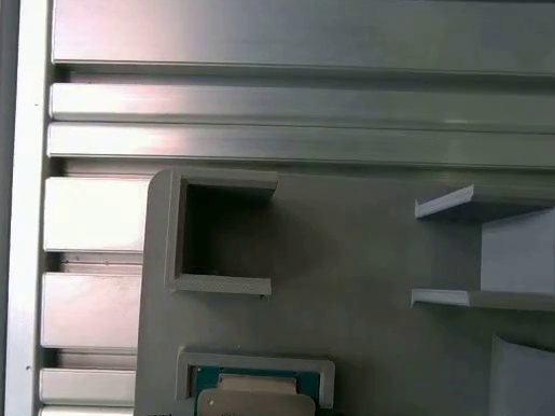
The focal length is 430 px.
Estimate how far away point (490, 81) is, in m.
0.18
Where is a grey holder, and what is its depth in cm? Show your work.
Pixel: (524, 224)
Edge pixels: (490, 307), (494, 192)
Span in pixels = sqrt((494 - 490)^2 + (307 - 192)^2) = 115 px
True span: about 3.6 cm
Depth = focal length * true span / span in pixels = 430 * 3.6 / 115 = 13.5 cm
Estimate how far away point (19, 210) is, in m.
0.18
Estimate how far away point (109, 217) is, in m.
0.18
